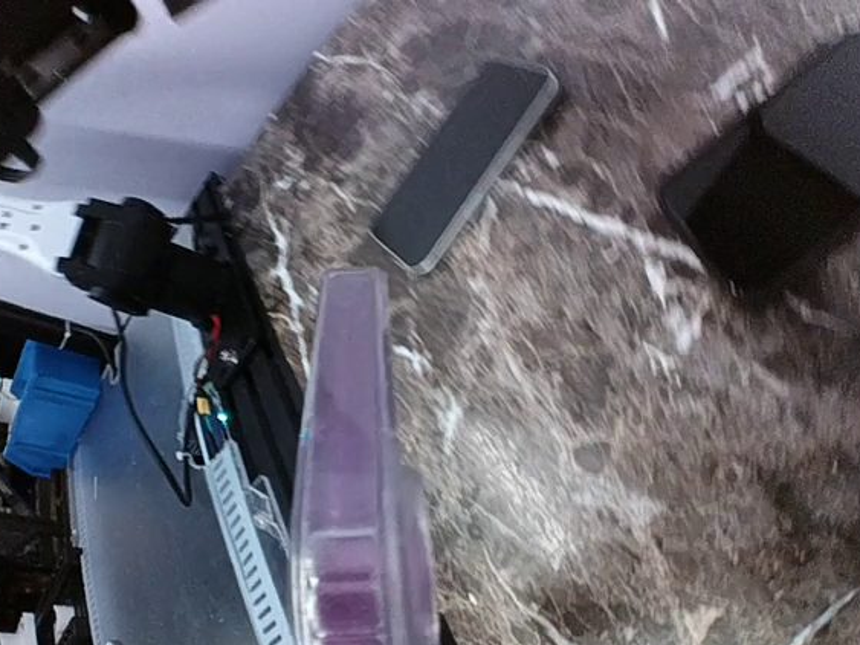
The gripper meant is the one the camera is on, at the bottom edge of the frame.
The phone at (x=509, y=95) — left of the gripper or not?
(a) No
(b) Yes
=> (a)
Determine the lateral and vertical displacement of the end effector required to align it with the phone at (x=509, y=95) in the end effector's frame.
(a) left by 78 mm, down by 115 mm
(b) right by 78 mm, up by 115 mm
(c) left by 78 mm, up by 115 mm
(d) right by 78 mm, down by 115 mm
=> (b)
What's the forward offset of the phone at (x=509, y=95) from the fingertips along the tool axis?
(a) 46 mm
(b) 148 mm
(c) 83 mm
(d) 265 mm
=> (d)
